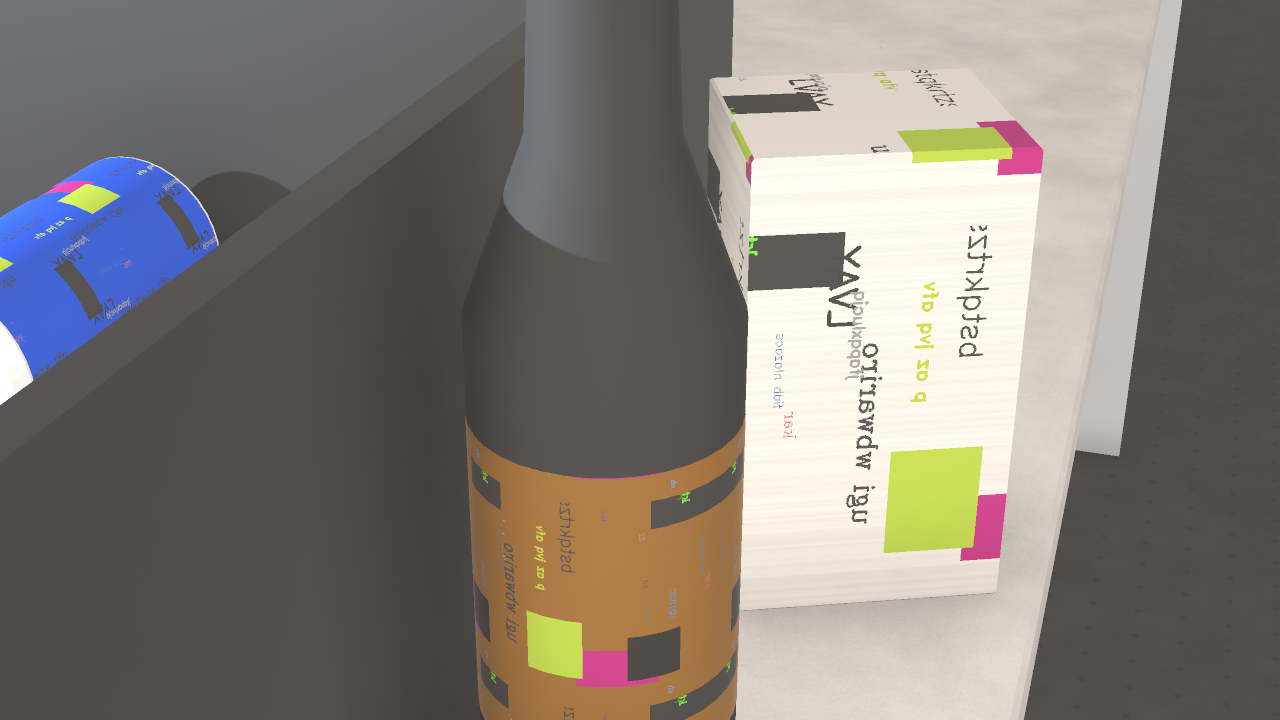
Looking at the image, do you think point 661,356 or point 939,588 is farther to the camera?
point 939,588

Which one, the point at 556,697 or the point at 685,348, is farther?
the point at 556,697

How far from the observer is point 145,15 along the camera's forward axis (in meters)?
0.670

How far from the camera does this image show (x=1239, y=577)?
6.026 ft

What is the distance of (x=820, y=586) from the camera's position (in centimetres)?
52.2

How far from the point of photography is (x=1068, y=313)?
2.307 feet

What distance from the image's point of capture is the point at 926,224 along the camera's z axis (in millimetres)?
475

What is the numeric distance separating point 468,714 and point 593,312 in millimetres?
151

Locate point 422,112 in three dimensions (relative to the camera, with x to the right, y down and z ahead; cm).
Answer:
(-4.7, -5.4, 39.6)

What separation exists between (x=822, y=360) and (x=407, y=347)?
13.9cm

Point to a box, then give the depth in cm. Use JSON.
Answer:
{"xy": [874, 326], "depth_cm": 48.7}

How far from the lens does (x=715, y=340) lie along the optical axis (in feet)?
1.192

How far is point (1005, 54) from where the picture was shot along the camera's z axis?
3.281 feet

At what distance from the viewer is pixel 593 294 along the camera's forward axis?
35.2cm

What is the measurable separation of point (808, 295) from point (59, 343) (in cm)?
25.0

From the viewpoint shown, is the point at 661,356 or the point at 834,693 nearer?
the point at 661,356

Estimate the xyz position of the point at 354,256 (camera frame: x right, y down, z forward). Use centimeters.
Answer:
(-5.7, -2.1, 36.1)

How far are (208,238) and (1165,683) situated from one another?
4.117ft
